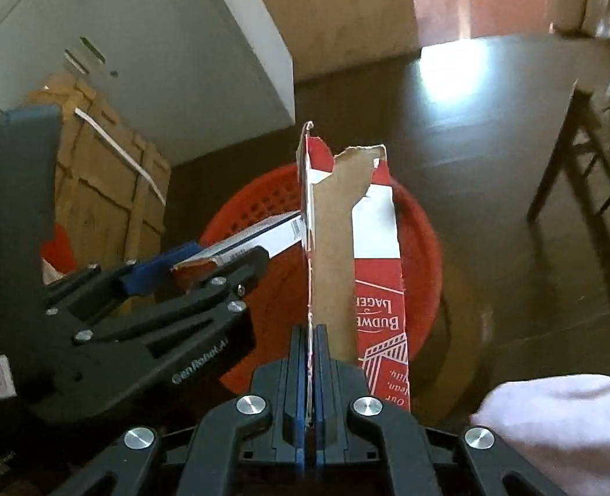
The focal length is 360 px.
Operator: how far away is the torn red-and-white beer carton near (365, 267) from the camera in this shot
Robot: 4.9 inches.
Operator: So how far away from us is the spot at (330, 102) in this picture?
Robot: 47.0 inches.
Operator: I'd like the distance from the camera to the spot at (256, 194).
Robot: 12.8 inches.
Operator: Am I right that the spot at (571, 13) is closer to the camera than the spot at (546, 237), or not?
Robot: No.
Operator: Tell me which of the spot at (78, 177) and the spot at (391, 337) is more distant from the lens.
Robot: The spot at (78, 177).
